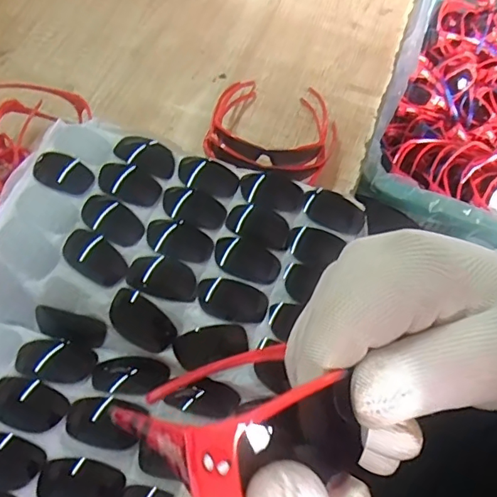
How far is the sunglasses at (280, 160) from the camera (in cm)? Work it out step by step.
Edges: (213, 112), (336, 142)
Physical size: about 14.5 cm
Size in pixels = sqrt((336 - 213)^2 + (142 - 112)^2) = 127 px
Focal length: about 500 px
Depth = focal length * physical size / size in pixels = 500 * 14.5 / 127 = 57.1 cm
